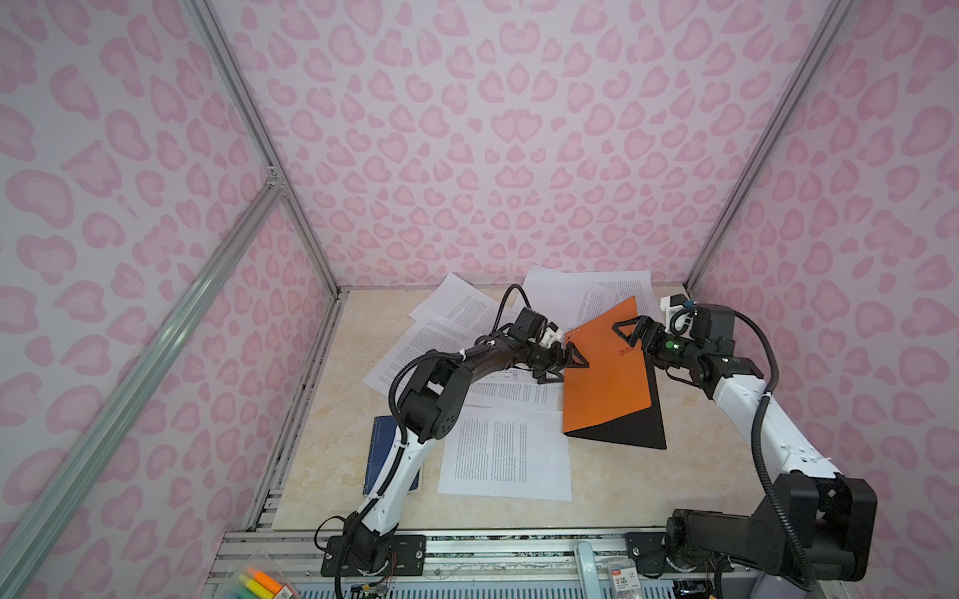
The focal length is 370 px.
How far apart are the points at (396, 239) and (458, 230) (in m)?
0.192
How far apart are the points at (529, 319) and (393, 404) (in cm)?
39.3
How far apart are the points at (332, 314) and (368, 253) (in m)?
0.234
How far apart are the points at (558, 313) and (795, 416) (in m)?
0.626
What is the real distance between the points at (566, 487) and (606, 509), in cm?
9.2
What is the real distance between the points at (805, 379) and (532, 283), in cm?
74.1
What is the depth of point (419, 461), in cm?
62.1
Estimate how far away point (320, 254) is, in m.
1.146
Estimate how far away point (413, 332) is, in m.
1.121
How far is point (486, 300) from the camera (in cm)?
119.9
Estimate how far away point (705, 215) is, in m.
1.070
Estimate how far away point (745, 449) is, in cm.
88.7
